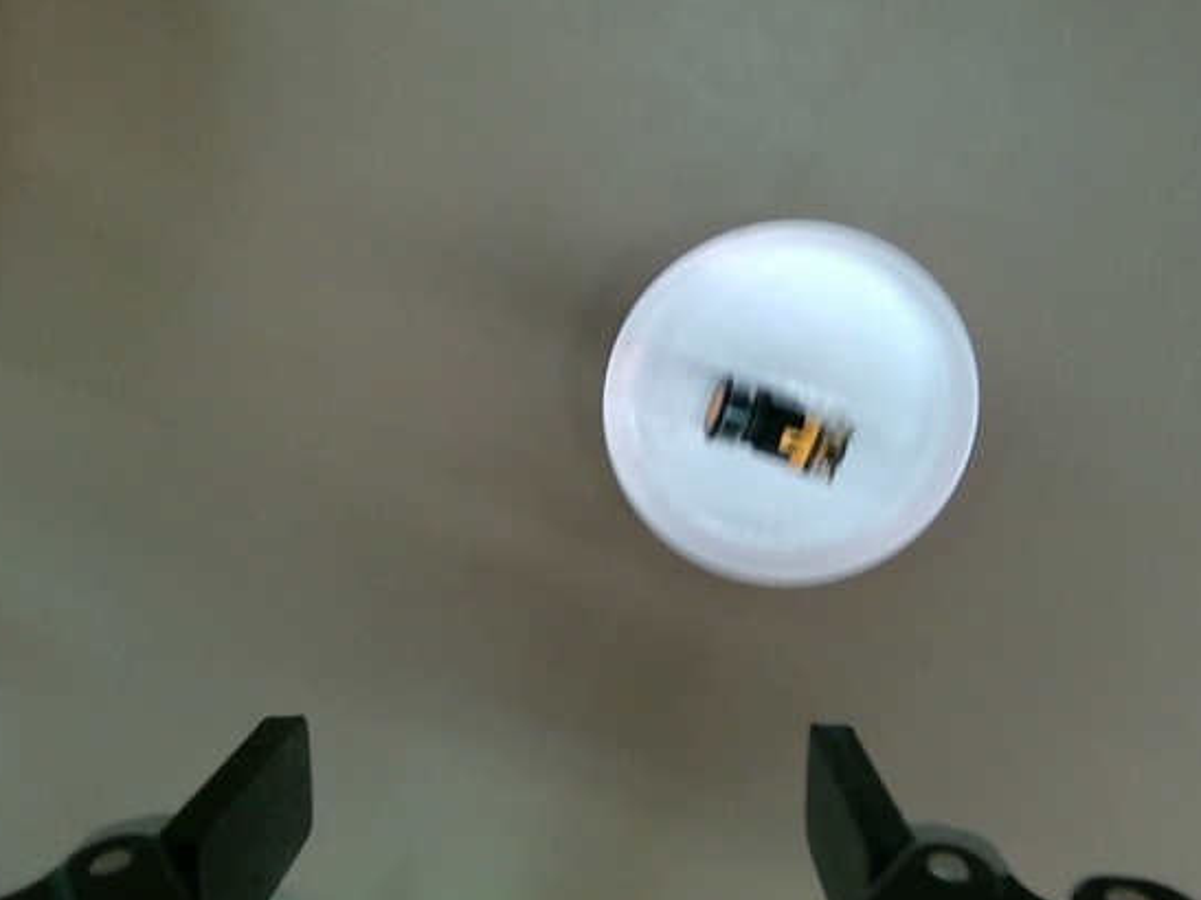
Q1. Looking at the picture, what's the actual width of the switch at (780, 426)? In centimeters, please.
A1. I'd say 2.9 cm.

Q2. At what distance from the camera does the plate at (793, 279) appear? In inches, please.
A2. Roughly 16.5 in.

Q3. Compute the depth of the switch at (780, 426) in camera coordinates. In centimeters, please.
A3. 41.0 cm, roughly.

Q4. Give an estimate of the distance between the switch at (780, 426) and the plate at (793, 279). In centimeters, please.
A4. Roughly 7.4 cm in a straight line.

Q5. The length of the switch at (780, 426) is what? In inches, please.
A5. Roughly 2.7 in.

